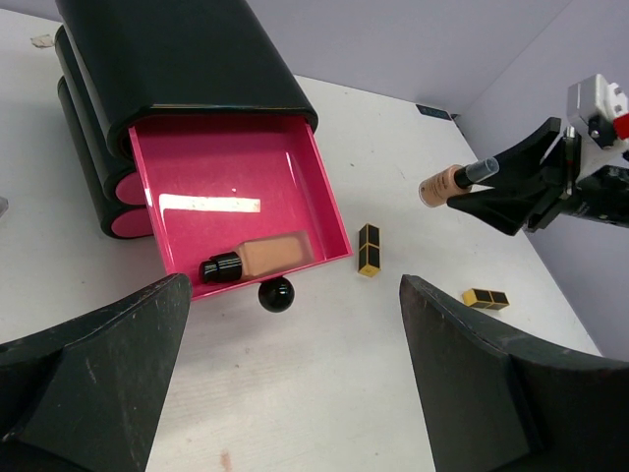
Q: Quick check: fingertips to the open pink drawer @ 197,167, along the approach axis, how far? A rough figure will do.
A: 7 inches
Q: Give me the side offset to the open pink drawer @ 197,167, measured from the fingertips. A rough figure will do.
A: 4 inches left
Q: Please estimate how far the foundation bottle @ 447,184 lies ahead of the gripper tips along its pointing axis. A rough figure will do.
A: 10 inches
Q: how much to nudge the hand left or right for the foundation bottle @ 447,184
A rough figure will do.
A: 6 inches right
